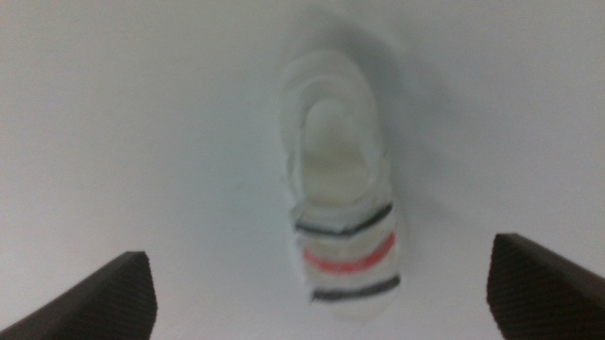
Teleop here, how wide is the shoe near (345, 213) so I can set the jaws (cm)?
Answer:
I'd estimate 4.5 cm.
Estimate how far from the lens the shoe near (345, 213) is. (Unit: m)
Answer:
0.173 m from the camera.
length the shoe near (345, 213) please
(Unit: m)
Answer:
It's 0.142 m long.
